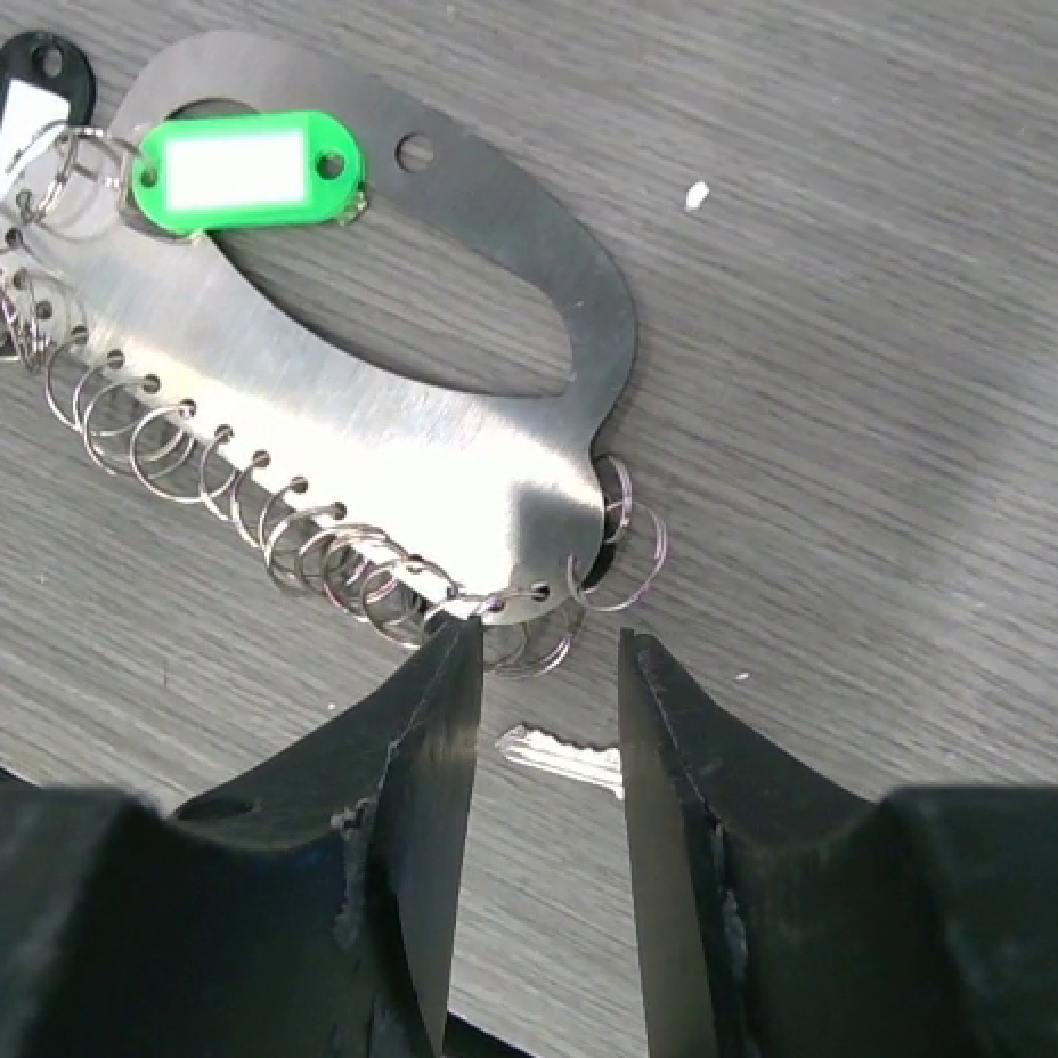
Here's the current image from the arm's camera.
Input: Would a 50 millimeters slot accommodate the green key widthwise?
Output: yes
